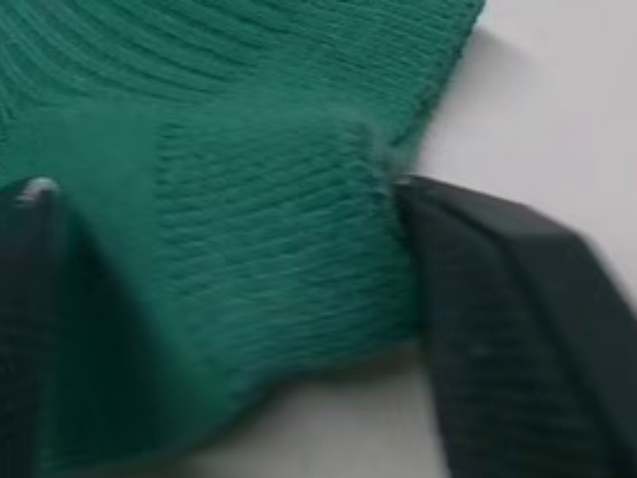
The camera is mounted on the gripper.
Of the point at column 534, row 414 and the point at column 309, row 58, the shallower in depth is the point at column 534, row 414.
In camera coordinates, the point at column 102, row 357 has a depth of 0.09 meters.
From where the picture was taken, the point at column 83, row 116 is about 0.11 meters away.
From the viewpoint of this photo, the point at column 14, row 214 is 0.08 meters away.
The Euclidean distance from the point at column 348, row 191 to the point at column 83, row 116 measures 0.04 meters.
